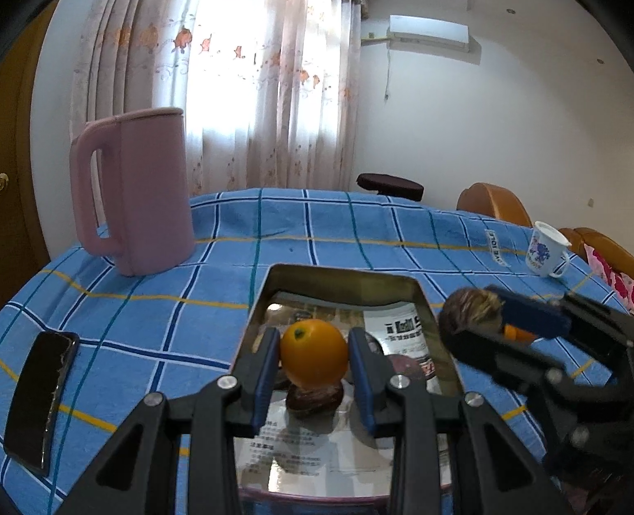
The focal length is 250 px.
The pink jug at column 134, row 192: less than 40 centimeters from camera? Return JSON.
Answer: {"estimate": true}
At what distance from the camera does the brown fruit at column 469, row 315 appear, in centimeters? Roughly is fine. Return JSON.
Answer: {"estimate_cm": 9}
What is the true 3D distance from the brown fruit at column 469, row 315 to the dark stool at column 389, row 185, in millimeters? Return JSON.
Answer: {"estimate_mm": 2037}
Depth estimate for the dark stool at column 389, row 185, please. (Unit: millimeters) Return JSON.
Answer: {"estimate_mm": 1960}
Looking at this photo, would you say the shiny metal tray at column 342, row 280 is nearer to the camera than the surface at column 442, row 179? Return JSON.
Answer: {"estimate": true}
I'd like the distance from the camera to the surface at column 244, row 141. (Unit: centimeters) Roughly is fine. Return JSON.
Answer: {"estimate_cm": 117}
